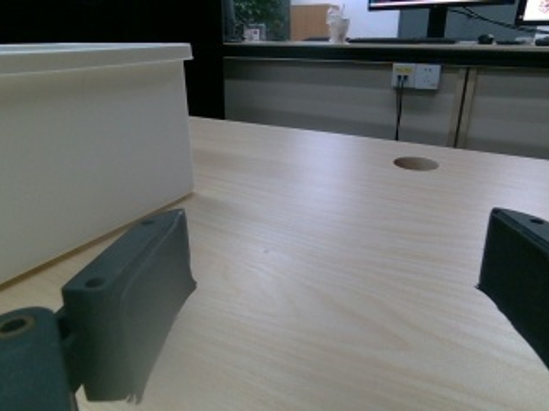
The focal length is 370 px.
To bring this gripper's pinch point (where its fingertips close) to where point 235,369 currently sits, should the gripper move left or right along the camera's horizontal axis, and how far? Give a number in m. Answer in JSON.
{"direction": "left", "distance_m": 0.034}

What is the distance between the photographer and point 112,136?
0.27 metres

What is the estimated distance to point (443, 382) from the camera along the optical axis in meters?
0.15

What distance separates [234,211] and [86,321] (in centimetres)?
25.0

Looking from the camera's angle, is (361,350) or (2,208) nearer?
(361,350)

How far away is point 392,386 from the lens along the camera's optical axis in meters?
0.15

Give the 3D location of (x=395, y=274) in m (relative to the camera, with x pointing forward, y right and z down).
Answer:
(0.225, 0.075, 0.043)

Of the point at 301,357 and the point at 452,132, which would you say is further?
the point at 452,132

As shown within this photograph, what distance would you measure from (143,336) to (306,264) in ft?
0.56

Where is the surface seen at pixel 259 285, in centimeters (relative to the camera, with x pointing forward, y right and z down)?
(22.2, -0.8, 4.7)

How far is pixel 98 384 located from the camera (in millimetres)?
70

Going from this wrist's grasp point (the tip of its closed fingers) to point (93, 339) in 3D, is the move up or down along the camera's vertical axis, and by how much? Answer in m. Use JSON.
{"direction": "down", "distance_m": 0.017}

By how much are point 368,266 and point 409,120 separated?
1.07m

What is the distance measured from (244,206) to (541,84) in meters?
1.03

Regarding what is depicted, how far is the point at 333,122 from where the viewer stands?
132.9 cm

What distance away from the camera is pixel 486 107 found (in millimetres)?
1046

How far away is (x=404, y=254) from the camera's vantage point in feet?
0.81

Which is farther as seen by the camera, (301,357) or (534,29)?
(534,29)

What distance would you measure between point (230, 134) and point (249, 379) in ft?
1.42

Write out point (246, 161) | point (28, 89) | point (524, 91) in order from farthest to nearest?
point (524, 91)
point (246, 161)
point (28, 89)

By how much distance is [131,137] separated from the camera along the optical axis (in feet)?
0.91

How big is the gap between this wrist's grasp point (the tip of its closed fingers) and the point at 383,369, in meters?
0.09

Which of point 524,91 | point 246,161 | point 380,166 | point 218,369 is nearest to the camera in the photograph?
point 218,369

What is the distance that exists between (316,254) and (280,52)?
1.21m

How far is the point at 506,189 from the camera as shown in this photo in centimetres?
33.7

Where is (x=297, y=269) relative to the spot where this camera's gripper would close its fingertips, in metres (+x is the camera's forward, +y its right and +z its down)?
(0.124, -0.003, 0.034)

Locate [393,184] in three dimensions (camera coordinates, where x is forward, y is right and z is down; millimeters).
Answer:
(359, 118, -21)
